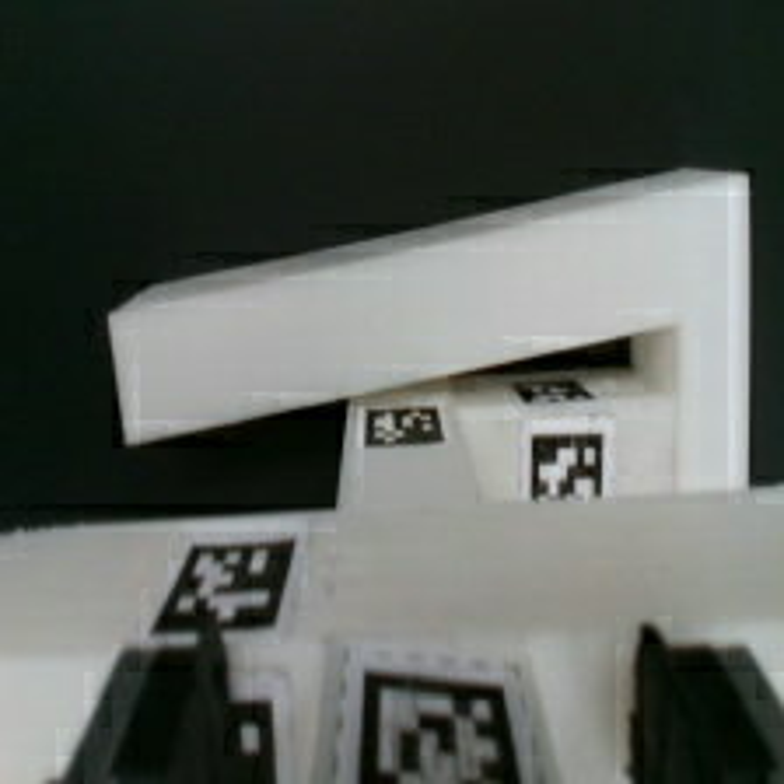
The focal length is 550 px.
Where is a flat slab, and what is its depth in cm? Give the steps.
Position in the image: (421, 299)
Edges: (110, 329), (747, 329)
Size in pixels = 747 − 110 = 637 px
Real size ≈ 17.0 cm
Depth = focal length × real size / size in pixels = 550 × 17.0 / 637 = 14.7 cm
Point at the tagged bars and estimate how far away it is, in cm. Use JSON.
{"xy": [229, 579], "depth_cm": 9.1}
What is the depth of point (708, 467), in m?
0.154
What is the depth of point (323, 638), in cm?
8.4
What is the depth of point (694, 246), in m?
0.146
